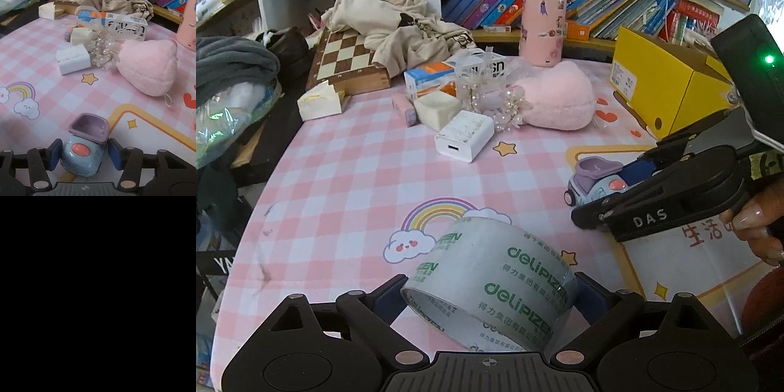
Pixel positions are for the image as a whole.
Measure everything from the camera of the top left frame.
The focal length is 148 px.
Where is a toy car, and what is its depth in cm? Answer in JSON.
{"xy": [83, 150], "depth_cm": 12.0}
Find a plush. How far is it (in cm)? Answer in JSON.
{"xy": [150, 67], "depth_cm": 16.4}
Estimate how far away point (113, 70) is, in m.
0.242
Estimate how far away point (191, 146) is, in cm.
16.1
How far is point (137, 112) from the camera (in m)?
0.195
